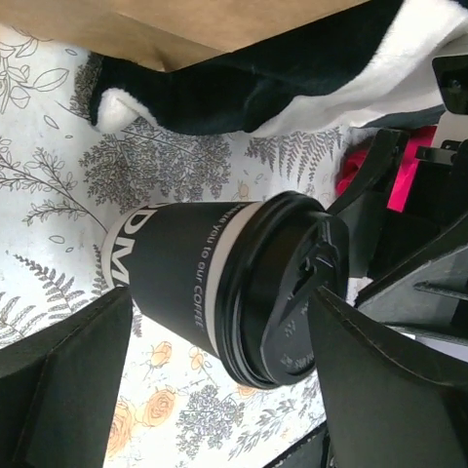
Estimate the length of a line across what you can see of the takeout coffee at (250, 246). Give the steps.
Actual size ≈ 8.1 cm
Endpoints: (183, 338), (290, 192)
Apparent size = √((290 - 183)² + (338 - 192)²) = 181 px
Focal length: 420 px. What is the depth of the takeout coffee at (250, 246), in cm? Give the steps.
Distance from the camera = focal length · actual size / apparent size = 420 · 8.1 / 181 = 18.8 cm
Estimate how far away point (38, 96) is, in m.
0.20
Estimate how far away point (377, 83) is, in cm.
24.8
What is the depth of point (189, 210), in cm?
21.1
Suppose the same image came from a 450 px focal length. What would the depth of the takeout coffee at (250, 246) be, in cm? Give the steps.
Distance from the camera = focal length · actual size / apparent size = 450 · 8.1 / 181 = 20.1 cm
